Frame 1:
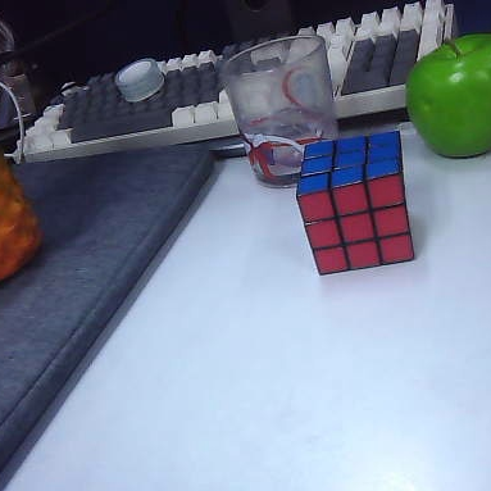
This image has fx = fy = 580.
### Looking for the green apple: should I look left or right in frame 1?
right

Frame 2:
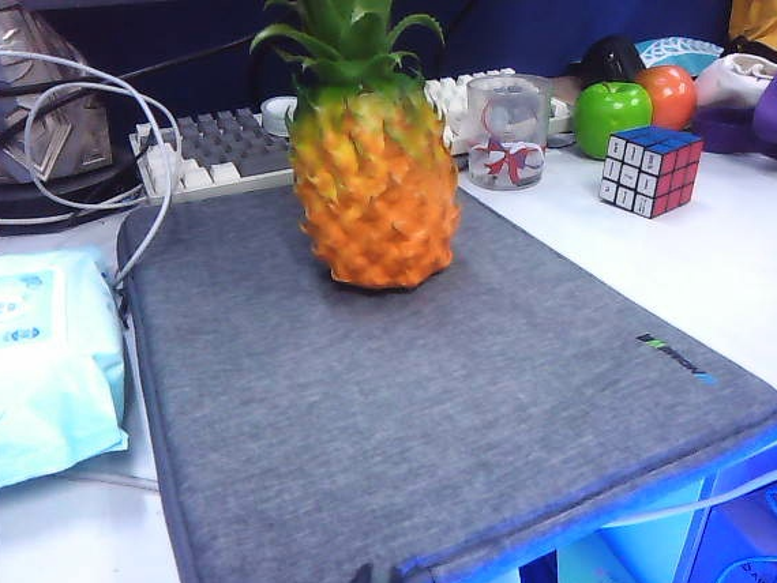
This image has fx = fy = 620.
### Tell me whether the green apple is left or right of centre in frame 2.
right

